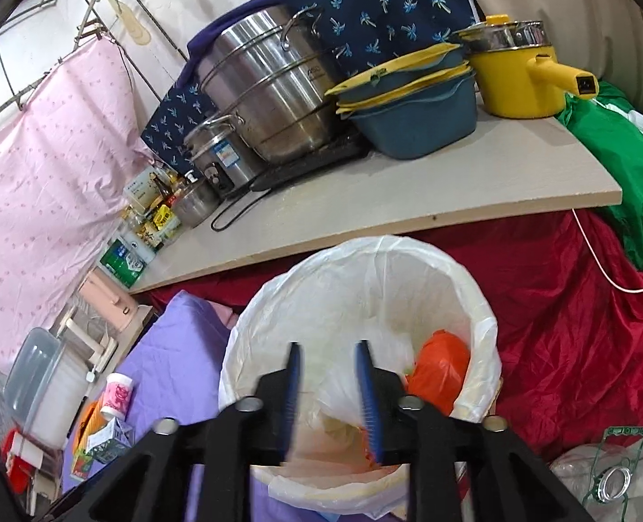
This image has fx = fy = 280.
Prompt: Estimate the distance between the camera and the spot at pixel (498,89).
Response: 12.0 in

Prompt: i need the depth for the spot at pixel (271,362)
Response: 11.9 in

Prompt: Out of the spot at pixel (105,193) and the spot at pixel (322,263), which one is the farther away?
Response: the spot at pixel (105,193)

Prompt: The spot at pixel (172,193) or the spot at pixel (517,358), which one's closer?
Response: the spot at pixel (517,358)

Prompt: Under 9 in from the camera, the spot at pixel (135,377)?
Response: no

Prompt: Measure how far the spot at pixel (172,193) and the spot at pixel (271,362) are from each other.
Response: 43.2 in

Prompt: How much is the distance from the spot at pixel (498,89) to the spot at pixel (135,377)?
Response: 32.7 in

